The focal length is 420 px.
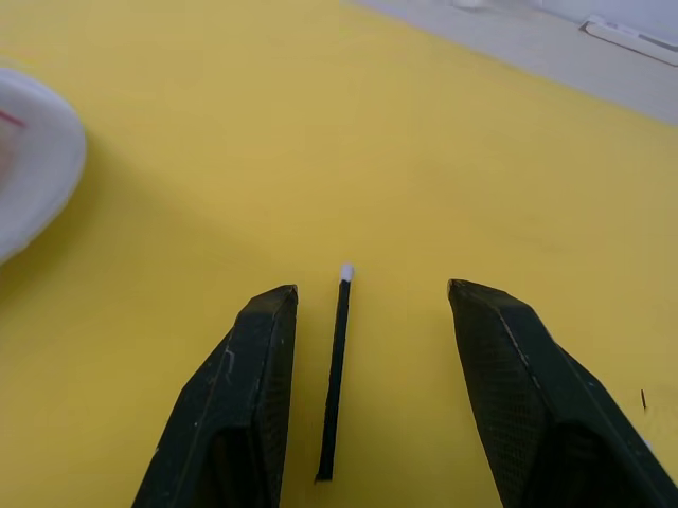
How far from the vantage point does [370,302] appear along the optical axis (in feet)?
0.406

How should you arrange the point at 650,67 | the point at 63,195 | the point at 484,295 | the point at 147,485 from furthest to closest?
the point at 650,67 → the point at 63,195 → the point at 484,295 → the point at 147,485

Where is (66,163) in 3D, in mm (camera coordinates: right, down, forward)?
(-80, -26, 118)

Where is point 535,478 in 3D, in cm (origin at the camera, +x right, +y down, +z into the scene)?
(3.0, 3.5, 6.3)

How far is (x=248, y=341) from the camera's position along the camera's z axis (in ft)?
0.230

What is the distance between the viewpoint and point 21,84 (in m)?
0.130

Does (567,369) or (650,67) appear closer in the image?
(567,369)

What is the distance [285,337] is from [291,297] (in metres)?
0.015

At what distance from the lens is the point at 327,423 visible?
0.098 meters

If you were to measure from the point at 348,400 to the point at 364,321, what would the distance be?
0.024 meters

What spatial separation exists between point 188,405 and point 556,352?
0.192 feet

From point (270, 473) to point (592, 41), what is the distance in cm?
58.1

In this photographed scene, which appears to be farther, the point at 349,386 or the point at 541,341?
the point at 349,386

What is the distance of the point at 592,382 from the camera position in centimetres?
6.3

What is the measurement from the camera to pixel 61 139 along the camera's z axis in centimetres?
12.3

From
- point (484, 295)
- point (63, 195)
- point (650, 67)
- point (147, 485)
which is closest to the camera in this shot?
point (147, 485)

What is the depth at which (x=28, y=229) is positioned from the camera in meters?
0.101

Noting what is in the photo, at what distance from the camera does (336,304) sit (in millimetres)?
121

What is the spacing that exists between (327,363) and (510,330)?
0.051 metres

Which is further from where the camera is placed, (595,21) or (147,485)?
(595,21)

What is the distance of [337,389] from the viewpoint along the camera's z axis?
0.102 metres

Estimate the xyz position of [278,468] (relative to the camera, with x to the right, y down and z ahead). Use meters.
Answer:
(-0.011, 0.037, 0.071)
